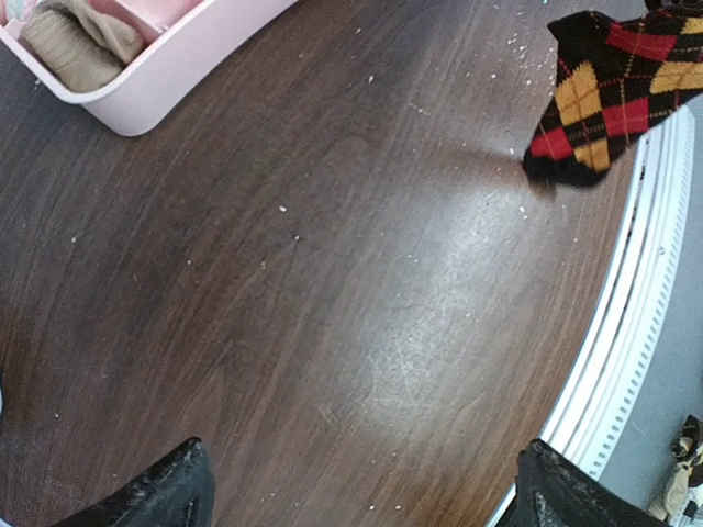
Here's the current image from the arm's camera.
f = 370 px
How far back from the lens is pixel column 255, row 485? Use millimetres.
232

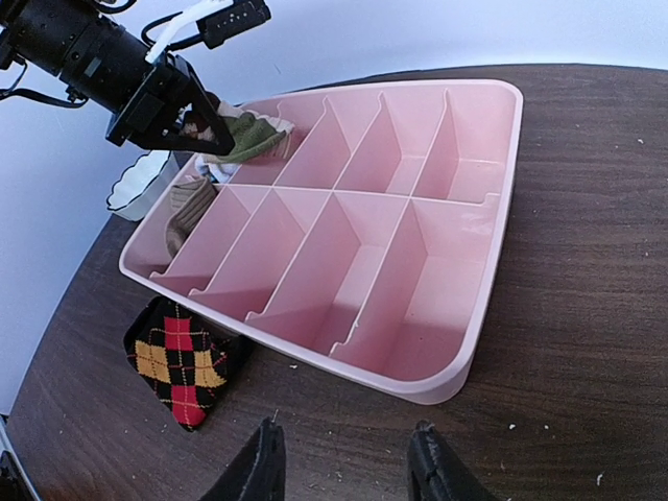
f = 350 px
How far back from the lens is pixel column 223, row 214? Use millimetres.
306

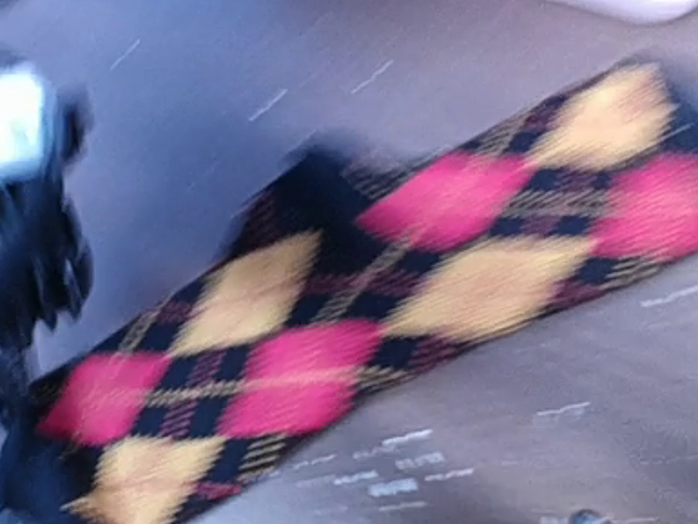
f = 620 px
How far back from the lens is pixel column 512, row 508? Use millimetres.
155

